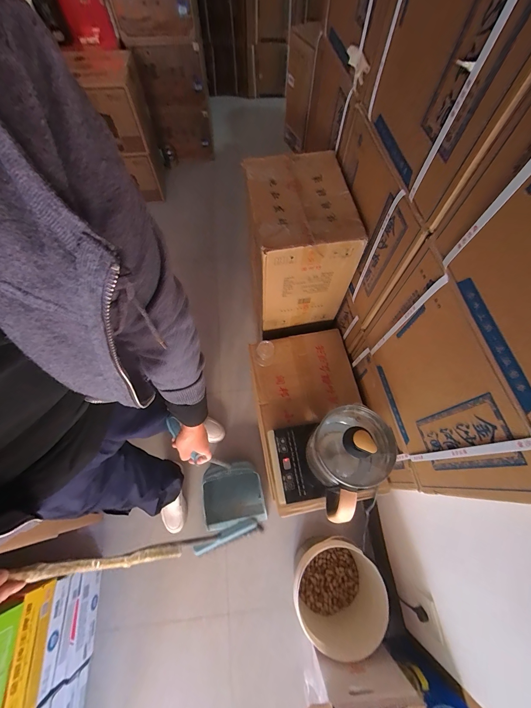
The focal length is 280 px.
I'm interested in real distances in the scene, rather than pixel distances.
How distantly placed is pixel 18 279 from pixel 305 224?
1.840ft

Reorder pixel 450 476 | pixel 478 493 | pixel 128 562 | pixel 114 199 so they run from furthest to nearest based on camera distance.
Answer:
pixel 128 562
pixel 450 476
pixel 478 493
pixel 114 199

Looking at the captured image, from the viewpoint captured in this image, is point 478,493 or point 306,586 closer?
point 478,493

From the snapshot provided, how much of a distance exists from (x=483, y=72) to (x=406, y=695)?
1111 mm

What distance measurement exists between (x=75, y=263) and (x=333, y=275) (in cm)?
61.3

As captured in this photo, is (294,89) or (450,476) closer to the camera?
(450,476)

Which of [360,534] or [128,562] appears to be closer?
[128,562]

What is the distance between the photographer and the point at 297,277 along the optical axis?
0.676 meters

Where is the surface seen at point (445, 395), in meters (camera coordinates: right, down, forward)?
(0.294, 0.068, 0.464)

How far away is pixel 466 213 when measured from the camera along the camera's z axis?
37.2cm

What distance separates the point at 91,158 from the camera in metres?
0.160

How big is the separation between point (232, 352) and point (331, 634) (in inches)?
42.82

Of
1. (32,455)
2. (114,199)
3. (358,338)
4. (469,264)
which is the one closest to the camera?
(114,199)

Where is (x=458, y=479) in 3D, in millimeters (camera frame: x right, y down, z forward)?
(315, 205, 462)

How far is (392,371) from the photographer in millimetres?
616

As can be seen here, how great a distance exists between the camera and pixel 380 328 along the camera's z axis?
0.649 m

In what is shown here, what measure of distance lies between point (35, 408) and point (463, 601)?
0.916 metres

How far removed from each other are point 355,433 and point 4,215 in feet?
1.734

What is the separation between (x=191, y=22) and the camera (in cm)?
132.4

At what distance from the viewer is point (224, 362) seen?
1.397m

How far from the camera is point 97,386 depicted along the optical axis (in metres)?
0.234

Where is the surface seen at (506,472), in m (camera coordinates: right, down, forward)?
(0.309, 0.151, 0.364)

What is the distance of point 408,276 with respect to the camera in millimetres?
505
